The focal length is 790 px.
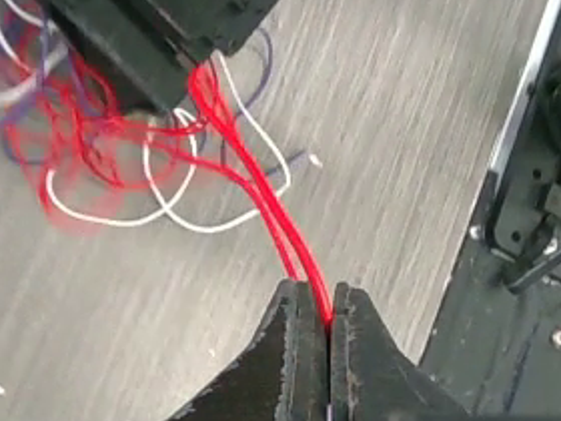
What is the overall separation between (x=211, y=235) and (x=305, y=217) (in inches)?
1.98

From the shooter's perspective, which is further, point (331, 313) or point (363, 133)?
point (363, 133)

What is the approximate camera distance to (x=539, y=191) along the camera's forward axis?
444 millimetres

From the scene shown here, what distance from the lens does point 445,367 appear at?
42.4 cm

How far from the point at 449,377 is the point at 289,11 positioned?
0.22m

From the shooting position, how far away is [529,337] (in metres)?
0.44

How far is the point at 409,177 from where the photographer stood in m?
0.43

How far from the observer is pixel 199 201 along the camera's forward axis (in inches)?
15.43

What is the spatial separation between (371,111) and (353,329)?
12.82 inches

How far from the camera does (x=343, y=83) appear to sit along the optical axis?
1.390 feet

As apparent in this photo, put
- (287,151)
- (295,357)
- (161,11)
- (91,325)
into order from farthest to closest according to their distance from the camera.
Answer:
(287,151), (91,325), (161,11), (295,357)

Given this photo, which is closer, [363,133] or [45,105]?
[45,105]

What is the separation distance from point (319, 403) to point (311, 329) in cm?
2.4

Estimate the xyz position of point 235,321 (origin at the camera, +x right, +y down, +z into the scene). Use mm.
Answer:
(-21, 54, 391)

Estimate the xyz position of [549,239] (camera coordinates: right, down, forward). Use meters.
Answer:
(0.154, 0.017, 0.439)

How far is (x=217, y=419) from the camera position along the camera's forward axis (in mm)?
82

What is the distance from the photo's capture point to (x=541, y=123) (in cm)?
44.9

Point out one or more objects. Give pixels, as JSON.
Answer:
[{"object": "red cable", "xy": [271, 207]}]
